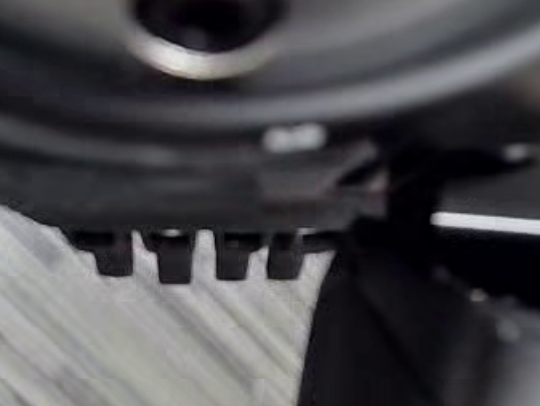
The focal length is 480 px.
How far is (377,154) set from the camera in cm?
6.3

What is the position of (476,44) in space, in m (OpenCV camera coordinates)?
(0.022, -0.017, 0.060)

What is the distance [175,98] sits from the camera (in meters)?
0.06

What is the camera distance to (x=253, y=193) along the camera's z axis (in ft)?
0.23

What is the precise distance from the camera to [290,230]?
8.7 centimetres

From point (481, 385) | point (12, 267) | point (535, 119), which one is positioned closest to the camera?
point (481, 385)

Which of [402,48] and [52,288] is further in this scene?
[52,288]

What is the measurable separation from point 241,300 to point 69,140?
0.73 m

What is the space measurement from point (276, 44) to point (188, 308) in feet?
2.23

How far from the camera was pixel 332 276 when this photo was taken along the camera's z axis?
0.07 m

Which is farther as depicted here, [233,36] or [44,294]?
[44,294]

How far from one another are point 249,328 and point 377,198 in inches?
28.09

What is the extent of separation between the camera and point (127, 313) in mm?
637

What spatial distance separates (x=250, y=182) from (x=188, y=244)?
2.60 inches

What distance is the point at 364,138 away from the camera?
0.199 ft

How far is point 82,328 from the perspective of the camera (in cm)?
59.3

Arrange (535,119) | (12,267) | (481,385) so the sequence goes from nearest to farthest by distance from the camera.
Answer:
(481,385), (535,119), (12,267)

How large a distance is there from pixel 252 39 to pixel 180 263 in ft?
0.30

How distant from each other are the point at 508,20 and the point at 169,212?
50 mm

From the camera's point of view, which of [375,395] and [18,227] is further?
[18,227]

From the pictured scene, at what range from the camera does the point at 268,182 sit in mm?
65

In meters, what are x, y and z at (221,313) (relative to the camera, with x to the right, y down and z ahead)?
(-0.075, 0.177, 0.730)

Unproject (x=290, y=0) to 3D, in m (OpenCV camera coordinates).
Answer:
(0.002, -0.021, 0.055)
